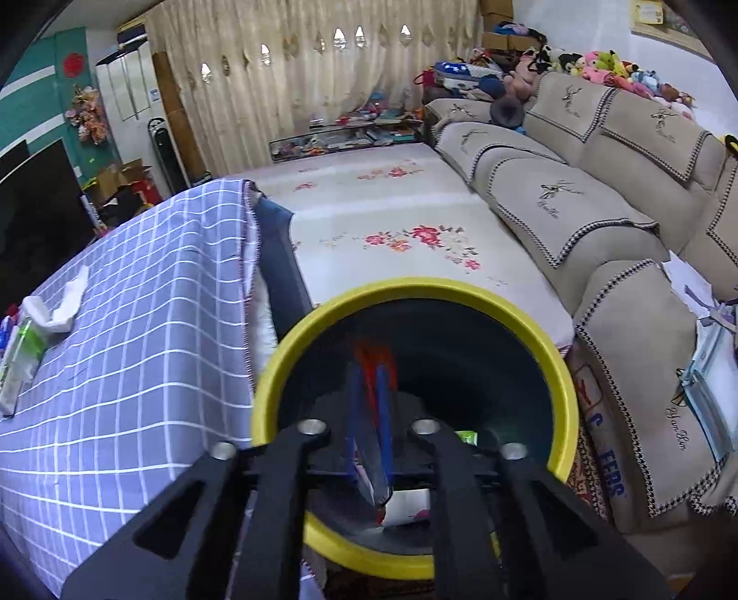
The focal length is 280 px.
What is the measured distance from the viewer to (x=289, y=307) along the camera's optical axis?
494 millimetres

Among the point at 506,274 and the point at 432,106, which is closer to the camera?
the point at 506,274

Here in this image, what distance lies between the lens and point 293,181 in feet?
5.48

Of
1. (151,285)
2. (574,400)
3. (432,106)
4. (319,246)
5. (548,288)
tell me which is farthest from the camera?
(432,106)

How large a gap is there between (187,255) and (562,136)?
5.701 feet

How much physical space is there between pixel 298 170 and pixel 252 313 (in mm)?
1863

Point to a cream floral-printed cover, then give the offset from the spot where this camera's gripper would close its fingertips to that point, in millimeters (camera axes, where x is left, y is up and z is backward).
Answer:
(391,231), offset (-103, 322, -998)

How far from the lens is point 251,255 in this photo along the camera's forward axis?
29.2cm

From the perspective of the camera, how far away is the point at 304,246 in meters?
1.12

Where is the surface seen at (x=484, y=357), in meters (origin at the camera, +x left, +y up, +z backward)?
(-0.108, -0.051, -0.241)

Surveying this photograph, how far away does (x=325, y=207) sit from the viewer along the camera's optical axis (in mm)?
1343

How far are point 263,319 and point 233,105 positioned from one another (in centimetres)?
261.4

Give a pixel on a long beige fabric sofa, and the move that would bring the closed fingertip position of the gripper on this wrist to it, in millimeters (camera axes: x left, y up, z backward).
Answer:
(594,194), offset (-809, 417, -578)

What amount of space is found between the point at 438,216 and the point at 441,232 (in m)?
0.13

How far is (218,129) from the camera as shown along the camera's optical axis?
199.0 centimetres

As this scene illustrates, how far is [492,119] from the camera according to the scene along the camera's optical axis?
4.695 ft

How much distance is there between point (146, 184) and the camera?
1563 millimetres

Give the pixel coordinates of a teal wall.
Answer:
(42, 88)

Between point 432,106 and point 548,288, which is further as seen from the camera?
point 432,106

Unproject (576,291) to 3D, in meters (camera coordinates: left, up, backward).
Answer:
(-0.622, 0.032, -0.670)
